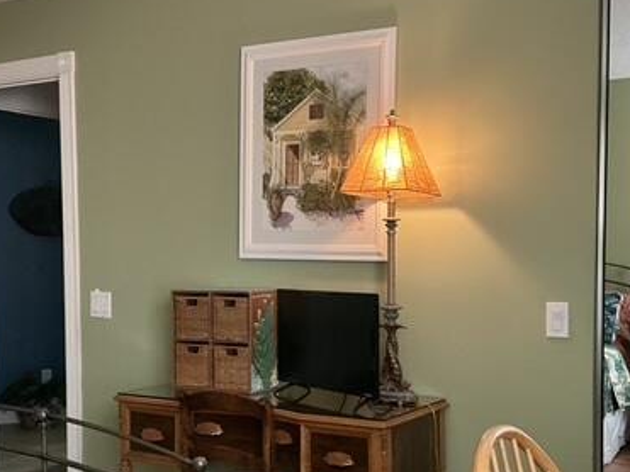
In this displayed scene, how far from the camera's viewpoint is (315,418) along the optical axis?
2.95 meters

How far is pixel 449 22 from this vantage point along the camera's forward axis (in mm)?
3244

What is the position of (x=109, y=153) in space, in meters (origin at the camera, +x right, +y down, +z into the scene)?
(-0.89, -0.35, 4.07)

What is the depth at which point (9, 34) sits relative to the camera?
4403 mm

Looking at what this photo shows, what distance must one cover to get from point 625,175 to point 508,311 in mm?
573

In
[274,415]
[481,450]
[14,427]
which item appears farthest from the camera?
[14,427]

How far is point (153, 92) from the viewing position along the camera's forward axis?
3938 mm

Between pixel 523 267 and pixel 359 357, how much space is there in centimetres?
62

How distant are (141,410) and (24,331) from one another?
368 centimetres

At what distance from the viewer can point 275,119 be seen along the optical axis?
11.8 ft

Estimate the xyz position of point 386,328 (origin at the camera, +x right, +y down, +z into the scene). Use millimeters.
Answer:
(248, 322, 3238)

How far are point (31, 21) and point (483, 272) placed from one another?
2.45 meters

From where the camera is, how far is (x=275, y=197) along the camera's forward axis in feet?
11.7

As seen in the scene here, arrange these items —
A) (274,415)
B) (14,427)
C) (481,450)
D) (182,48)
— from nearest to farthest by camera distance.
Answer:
(481,450) < (274,415) < (182,48) < (14,427)

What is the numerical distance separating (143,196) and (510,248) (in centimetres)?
163

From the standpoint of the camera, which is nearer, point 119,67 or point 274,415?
point 274,415

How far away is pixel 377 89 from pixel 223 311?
3.19 feet

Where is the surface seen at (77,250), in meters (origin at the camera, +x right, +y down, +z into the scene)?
(-1.06, 0.07, 4.16)

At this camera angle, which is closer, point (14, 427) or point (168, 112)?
point (168, 112)

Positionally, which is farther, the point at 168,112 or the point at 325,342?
the point at 168,112

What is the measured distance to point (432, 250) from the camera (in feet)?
10.7

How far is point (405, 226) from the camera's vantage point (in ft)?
10.8

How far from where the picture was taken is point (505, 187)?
10.3 ft
